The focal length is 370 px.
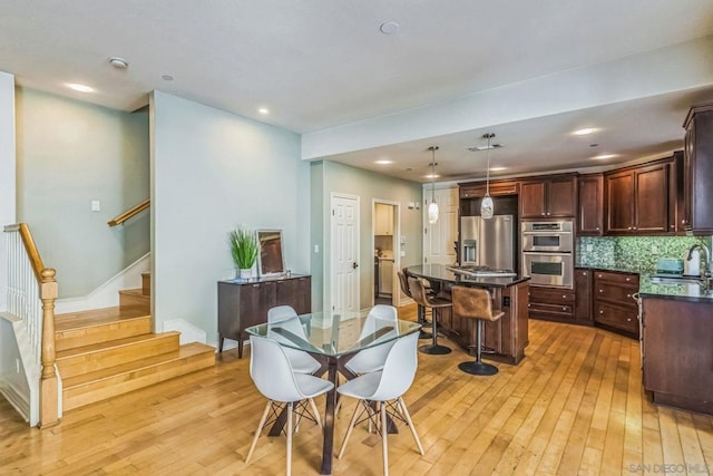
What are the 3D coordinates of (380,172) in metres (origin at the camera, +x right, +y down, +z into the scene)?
(0.43, -1.19, 6.76)

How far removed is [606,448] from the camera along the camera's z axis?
2.44 metres

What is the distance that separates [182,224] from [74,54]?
1.79 meters

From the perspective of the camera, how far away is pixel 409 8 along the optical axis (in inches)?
98.3

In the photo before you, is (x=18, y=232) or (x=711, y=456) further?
(x=18, y=232)

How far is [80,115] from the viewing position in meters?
4.31

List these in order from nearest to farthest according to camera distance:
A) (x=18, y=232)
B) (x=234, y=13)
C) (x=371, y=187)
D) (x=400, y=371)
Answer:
(x=400, y=371) → (x=234, y=13) → (x=18, y=232) → (x=371, y=187)

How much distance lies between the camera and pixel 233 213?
4.74 m

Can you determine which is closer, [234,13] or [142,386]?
[234,13]

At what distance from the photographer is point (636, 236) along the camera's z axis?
554 cm

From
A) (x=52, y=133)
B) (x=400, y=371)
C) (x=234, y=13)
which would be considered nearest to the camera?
(x=400, y=371)

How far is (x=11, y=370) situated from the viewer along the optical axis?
3.10 meters

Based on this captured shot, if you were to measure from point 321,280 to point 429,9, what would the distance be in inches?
154

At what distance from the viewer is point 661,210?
4891 mm

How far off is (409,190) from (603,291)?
3.80m

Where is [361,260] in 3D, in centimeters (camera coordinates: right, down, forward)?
(9, 38, 642)

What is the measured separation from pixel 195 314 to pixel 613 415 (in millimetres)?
4122

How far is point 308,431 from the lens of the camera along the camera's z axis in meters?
2.66

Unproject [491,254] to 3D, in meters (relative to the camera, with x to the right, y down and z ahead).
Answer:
(2.43, 0.30, 6.70)

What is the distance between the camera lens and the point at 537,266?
6227 millimetres

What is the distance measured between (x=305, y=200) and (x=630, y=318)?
4.80 metres

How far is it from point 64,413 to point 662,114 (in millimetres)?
5820
